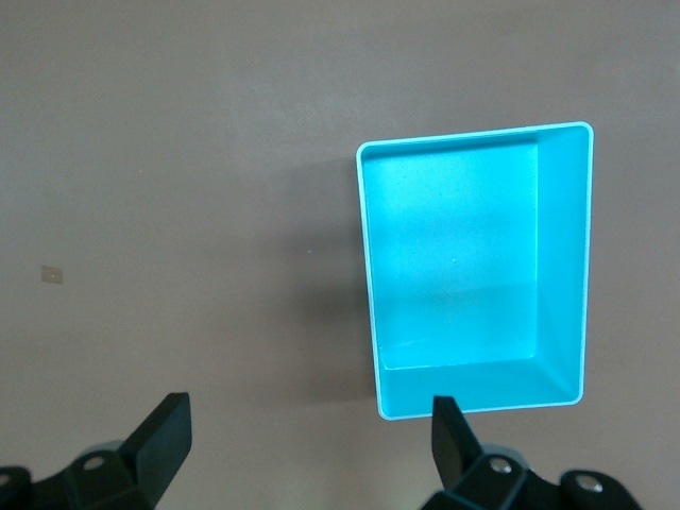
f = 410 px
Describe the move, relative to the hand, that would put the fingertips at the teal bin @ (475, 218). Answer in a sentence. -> You'd move 186 mm to the right, 66 mm up and 376 mm forward.
